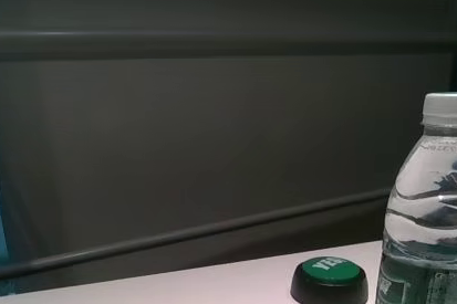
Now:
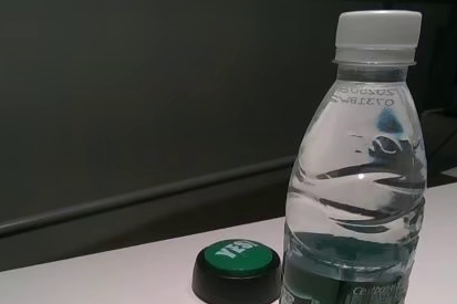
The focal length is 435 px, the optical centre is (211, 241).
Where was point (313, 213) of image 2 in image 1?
moved
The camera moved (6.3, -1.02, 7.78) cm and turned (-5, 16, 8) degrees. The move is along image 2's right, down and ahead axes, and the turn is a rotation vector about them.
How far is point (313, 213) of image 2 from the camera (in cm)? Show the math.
Same point in image 1: it moved, so can't triangulate
Depth ≈ 18.5 cm
